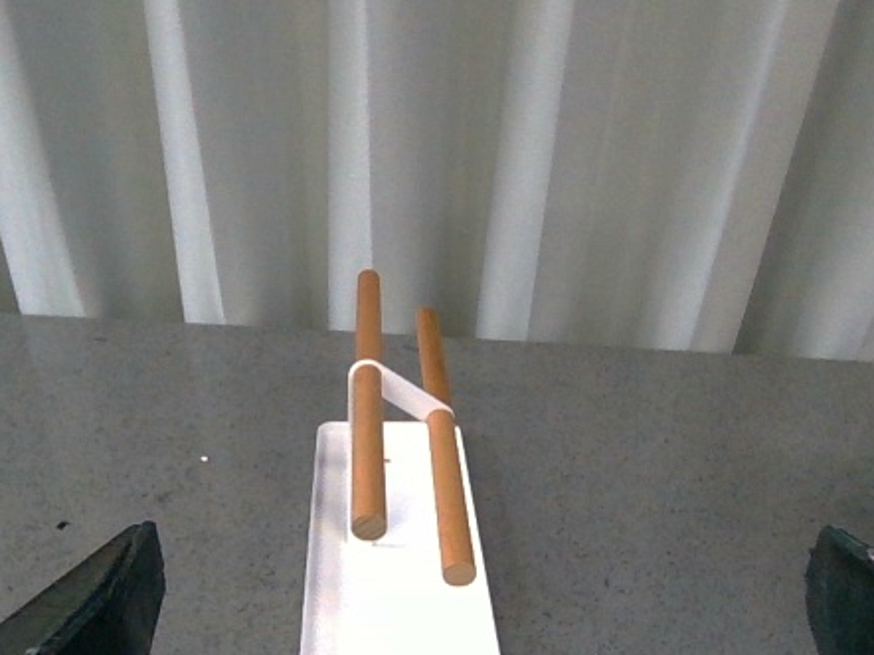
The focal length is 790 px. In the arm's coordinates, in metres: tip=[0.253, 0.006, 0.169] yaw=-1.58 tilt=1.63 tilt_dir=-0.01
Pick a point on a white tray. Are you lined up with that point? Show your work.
White tray: pixel (394, 642)
Where the gripper would land, going straight down: below the picture
Error right in the picture: about -0.007 m
Error up in the picture: about 0.243 m
Picture right, in the arm's axes = (cos(yaw), sin(yaw)) = (cos(-1.58), sin(-1.58)) = (-0.009, -1.000)
Picture up, in the arm's axes = (-sin(yaw), cos(yaw)) = (1.000, -0.009)
Move = error right * picture right + error up * picture up = -0.007 * (-0.009, -1.000) + 0.243 * (1.000, -0.009) = (0.243, 0.005) m
Goal = tip + move = (0.253, 0.006) + (0.243, 0.005) = (0.496, 0.011) m
Length of the move = sqrt(0.243^2 + 0.005^2) = 0.243 m
Lined up (within 0.02 m)? 0.243 >= 0.02, so no
